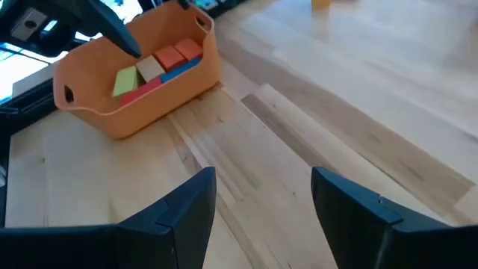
### Does the orange bin seen at column 88, row 67 appear on the left or right relative to the tool tip?
left

### Before grasping the orange block seen at column 172, row 60, what lateral and vertical alignment move is needed?
left: 4.6 inches; up: 1.3 inches

### As viewed from the wrist camera, by how much is the orange bin seen at column 88, row 67 above or below the gripper's line?
up: 0.9 inches

### The orange bin seen at column 88, row 67 — depth?
approx. 13.9 inches

